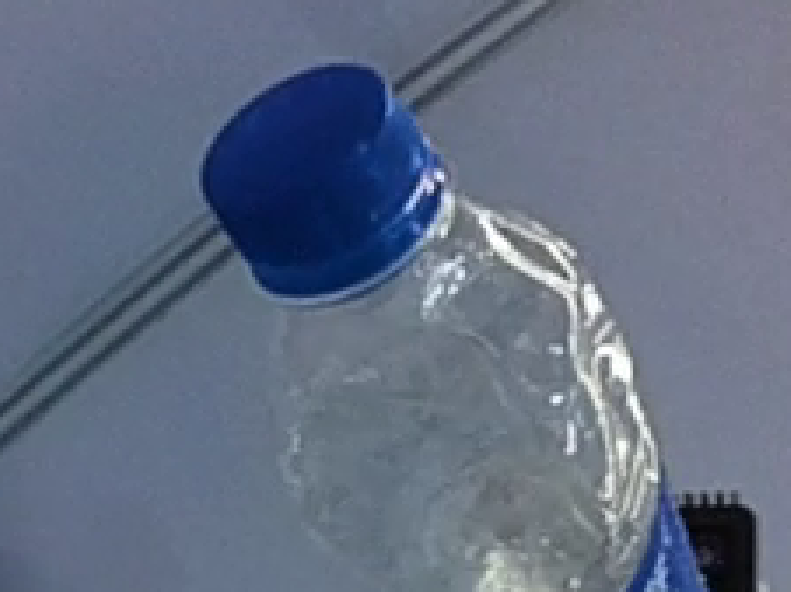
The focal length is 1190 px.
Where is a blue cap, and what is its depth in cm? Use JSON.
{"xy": [327, 183], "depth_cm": 14.6}
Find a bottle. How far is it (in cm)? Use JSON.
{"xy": [460, 411], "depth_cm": 17.0}
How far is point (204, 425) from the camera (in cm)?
87.6
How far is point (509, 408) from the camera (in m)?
0.171
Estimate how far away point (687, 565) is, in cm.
21.7
